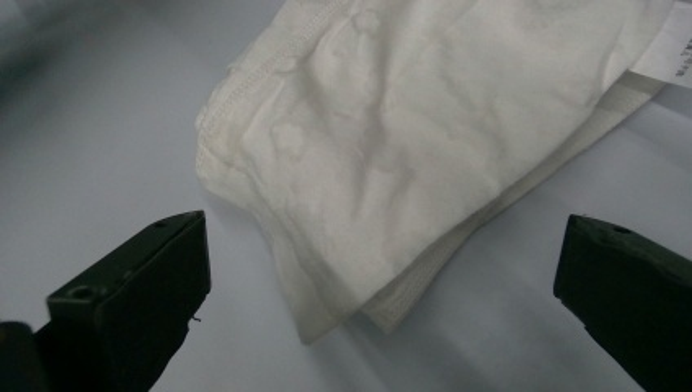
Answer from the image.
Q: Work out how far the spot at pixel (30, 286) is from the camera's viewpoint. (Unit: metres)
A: 0.178
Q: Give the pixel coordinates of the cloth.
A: (408, 154)
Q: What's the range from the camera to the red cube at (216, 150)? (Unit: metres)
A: can't see any red cube
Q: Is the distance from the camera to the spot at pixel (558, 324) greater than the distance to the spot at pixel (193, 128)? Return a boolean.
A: false
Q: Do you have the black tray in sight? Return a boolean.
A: false
